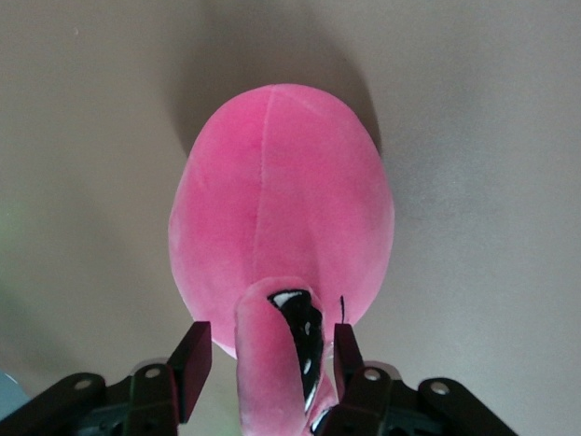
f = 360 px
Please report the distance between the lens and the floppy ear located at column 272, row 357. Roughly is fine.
It's roughly 0.12 m from the lens.

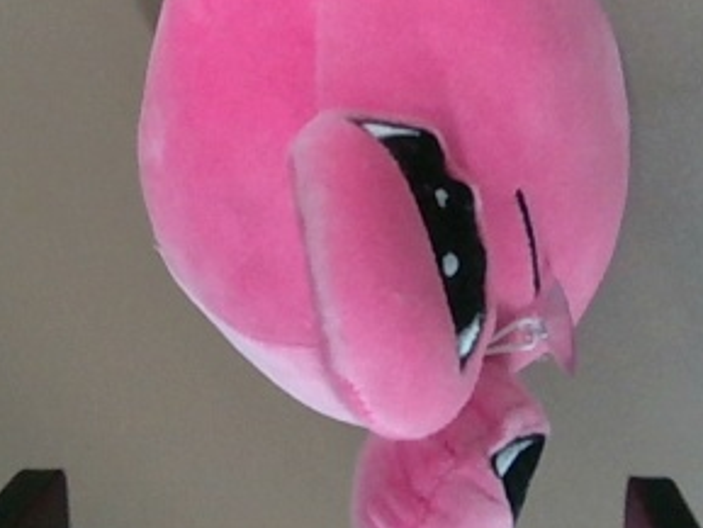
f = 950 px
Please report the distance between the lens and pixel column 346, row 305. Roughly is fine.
It's roughly 0.16 m from the lens.

